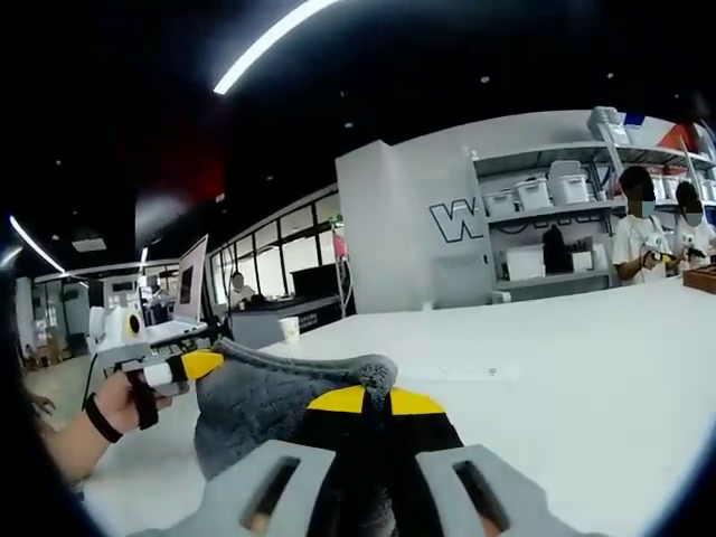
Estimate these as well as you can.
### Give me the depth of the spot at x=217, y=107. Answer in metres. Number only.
0.437

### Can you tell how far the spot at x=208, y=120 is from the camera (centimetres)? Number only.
44.2

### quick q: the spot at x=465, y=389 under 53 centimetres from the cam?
yes

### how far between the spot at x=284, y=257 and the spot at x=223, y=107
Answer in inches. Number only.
166.3

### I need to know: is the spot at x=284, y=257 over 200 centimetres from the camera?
yes

